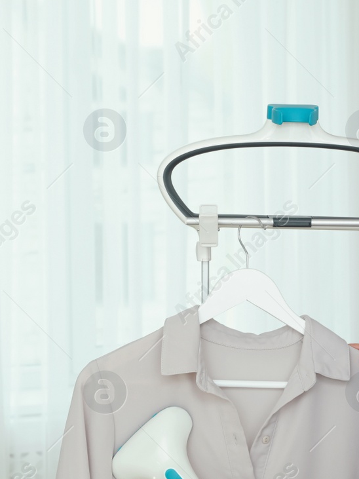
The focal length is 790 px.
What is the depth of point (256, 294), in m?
1.182
